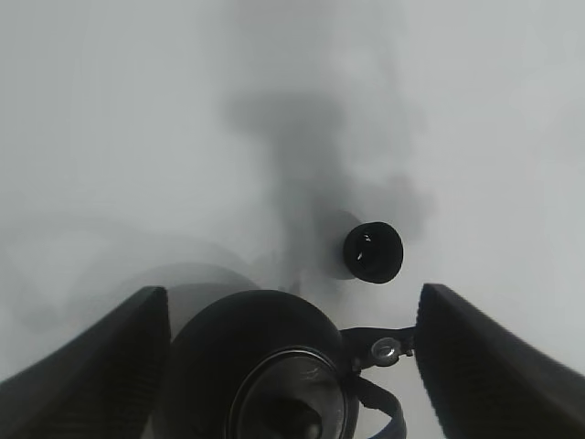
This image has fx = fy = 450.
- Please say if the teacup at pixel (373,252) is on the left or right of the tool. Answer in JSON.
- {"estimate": "right"}
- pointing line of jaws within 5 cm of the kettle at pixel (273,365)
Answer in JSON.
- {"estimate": false}
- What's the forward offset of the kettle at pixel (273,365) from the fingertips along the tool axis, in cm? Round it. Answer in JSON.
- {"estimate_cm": 11}
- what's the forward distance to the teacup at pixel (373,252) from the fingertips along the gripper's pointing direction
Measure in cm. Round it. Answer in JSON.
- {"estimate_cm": 24}
